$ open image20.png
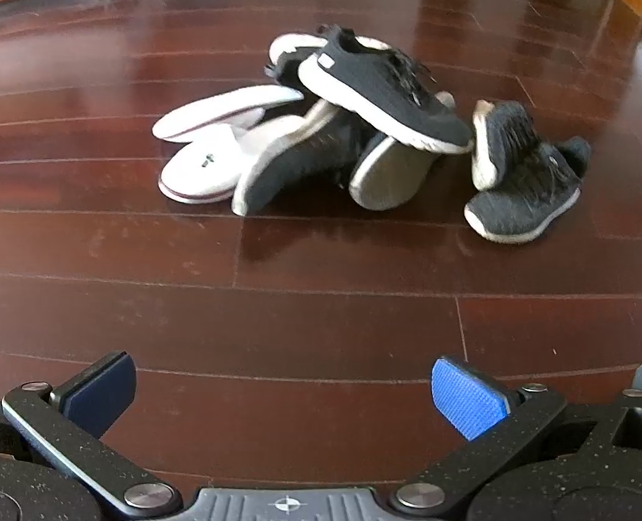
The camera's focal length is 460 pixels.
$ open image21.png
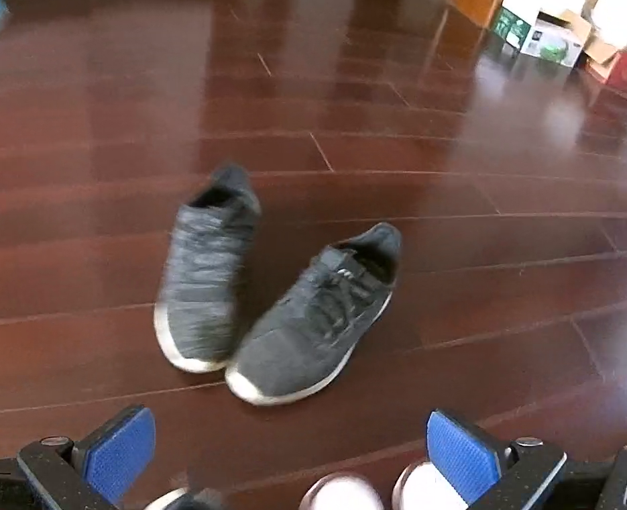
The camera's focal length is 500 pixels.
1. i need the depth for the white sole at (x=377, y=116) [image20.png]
598 millimetres.
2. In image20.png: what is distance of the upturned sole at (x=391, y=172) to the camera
Estimated at 627 millimetres.
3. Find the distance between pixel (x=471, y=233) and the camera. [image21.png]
Roughly 795 millimetres from the viewpoint.
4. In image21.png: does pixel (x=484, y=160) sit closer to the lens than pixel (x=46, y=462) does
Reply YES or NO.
NO.
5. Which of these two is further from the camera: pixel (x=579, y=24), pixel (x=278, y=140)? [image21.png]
It would be pixel (x=579, y=24).
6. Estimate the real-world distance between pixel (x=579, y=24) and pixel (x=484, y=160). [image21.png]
It comes to 1342 millimetres.
